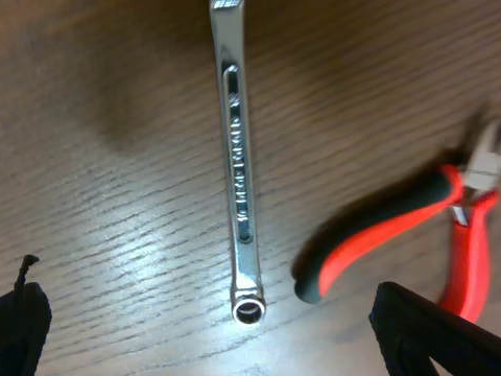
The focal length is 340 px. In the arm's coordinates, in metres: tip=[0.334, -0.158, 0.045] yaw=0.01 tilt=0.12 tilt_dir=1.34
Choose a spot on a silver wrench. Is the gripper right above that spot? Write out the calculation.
Silver wrench: pixel (248, 307)
Spot straight below the gripper: (204, 225)
Error right in the image ≈ 0.021 m
Error up in the image ≈ -0.041 m
Image right, in the arm's axes = (cos(yaw), sin(yaw)) = (cos(0.01), sin(0.01)) = (1.000, 0.010)
Image up, in the arm's axes = (-sin(yaw), cos(yaw)) = (-0.010, 1.000)
Move = error right × image right + error up × image up = 0.021 × (1.000, 0.010) + (-0.041) × (-0.010, 1.000) = (0.021, -0.041) m
New position = tip + move = (0.334, -0.158) + (0.021, -0.041) = (0.355, -0.199) m
Distance to move = √(0.021² + (-0.041)²) = 0.046 m
Lined up (within 0.02 m)? 0.046 ≥ 0.02, so no
